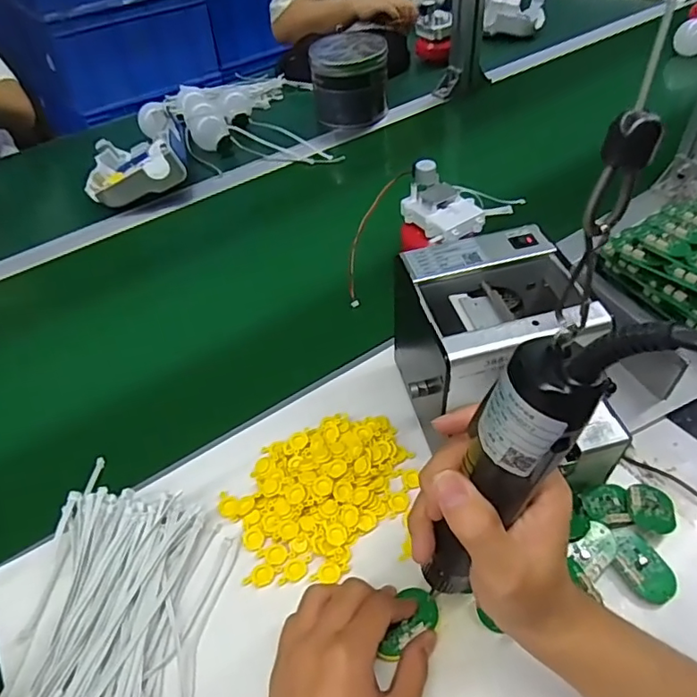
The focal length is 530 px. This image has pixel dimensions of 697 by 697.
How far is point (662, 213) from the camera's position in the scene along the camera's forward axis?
60.4 centimetres

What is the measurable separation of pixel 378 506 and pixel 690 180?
1.941 ft

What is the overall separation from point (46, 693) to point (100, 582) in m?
0.074

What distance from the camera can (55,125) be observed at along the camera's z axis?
2.171 metres

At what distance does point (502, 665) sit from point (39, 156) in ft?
4.002

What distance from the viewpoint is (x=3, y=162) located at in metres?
1.061

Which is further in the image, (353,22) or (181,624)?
(353,22)

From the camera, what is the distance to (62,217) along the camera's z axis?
1.170 metres

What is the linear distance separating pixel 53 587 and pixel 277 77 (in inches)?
37.72

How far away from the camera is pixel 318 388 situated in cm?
54.3

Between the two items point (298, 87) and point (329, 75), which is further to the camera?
point (298, 87)

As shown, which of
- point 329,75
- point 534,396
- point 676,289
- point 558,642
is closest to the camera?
point 534,396

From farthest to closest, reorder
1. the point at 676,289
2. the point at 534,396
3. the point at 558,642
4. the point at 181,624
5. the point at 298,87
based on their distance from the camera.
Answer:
1. the point at 298,87
2. the point at 676,289
3. the point at 181,624
4. the point at 558,642
5. the point at 534,396

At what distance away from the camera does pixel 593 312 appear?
0.385 m

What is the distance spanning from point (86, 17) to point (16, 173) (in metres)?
0.878

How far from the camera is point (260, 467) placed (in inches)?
18.61

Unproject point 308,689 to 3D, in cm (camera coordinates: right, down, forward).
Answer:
(-2.3, 19.6, 30.7)

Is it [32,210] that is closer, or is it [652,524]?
[652,524]

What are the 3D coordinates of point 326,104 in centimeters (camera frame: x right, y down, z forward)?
(-3.7, -41.3, 90.8)

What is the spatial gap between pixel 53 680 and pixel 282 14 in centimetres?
122.6

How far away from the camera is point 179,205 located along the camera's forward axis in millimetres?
830

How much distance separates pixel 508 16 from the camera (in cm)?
109.2

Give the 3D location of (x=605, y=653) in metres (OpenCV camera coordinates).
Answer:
(0.141, 0.168, 0.294)
